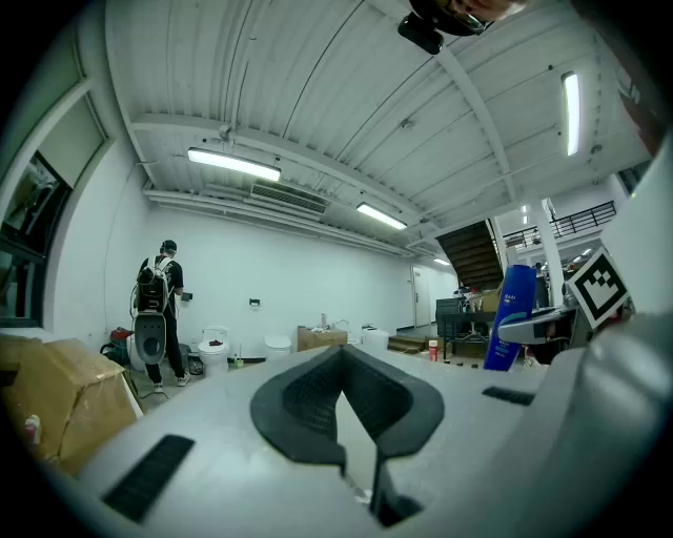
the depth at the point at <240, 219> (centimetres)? Estimated at 265.7 cm.
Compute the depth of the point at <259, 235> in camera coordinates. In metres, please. The camera is 2.851 m from the point at <259, 235>.
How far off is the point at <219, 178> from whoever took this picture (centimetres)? The camera is 202.6 cm from the point at <219, 178>.
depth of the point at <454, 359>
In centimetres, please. It's 225.2 cm away.
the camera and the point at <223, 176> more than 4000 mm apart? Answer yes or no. no
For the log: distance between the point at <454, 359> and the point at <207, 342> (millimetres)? 3951 mm or so.
